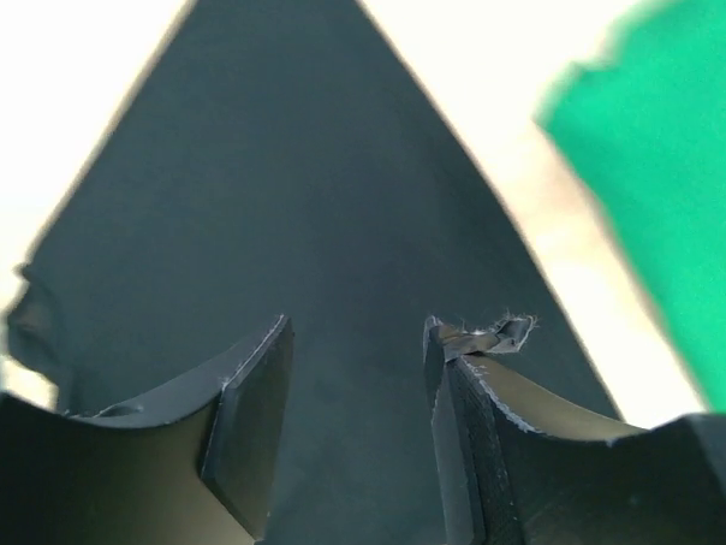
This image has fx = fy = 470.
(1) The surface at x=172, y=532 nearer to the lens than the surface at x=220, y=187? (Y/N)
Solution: Y
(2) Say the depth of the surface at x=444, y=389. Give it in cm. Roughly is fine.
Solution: 11 cm
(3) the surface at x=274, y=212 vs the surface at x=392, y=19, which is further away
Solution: the surface at x=274, y=212
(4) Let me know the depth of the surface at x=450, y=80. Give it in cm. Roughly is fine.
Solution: 26 cm
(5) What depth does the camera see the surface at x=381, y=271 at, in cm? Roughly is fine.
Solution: 30 cm
